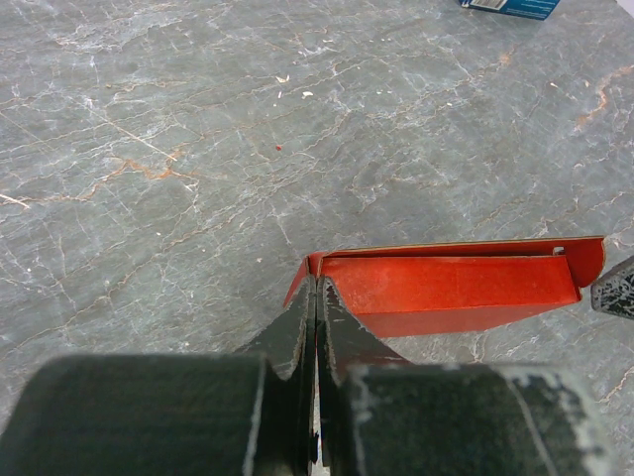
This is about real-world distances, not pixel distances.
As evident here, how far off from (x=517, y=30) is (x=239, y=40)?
0.32 meters

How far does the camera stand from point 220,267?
0.23m

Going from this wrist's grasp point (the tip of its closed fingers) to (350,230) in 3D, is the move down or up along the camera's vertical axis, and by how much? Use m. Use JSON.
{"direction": "up", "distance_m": 0.025}

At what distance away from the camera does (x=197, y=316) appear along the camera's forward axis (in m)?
0.22

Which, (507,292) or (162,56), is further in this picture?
(162,56)

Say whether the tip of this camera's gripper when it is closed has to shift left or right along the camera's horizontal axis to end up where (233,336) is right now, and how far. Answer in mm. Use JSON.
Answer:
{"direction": "left", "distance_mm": 48}

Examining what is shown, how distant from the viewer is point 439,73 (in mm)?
368

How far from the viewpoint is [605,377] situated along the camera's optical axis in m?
0.25

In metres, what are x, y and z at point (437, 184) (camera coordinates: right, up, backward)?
(0.088, 0.042, -0.300)

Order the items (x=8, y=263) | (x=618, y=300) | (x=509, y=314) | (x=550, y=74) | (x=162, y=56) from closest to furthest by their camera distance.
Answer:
(x=618, y=300), (x=509, y=314), (x=8, y=263), (x=162, y=56), (x=550, y=74)

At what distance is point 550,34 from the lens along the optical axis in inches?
17.67

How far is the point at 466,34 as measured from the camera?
0.41 meters

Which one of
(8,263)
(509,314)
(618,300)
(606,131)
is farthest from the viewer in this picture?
(606,131)

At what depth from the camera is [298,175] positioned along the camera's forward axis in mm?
277

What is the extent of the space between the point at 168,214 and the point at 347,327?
0.18 metres

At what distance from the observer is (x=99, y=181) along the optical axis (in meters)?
0.24

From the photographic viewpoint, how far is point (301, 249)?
25.0 cm

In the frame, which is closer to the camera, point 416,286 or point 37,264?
point 416,286

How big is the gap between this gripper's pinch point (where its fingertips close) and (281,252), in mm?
100

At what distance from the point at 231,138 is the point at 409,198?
138mm

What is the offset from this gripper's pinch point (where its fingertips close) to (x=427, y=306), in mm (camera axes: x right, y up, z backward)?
(45, -8, -11)

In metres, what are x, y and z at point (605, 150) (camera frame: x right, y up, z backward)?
(0.268, 0.084, -0.364)

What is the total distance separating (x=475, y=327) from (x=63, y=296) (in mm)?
227

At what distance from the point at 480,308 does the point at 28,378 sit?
0.22 meters

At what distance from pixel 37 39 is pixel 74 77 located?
49 mm

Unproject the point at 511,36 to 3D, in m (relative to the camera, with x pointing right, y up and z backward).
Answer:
(0.210, 0.226, -0.428)

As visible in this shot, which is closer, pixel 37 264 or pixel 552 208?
pixel 37 264
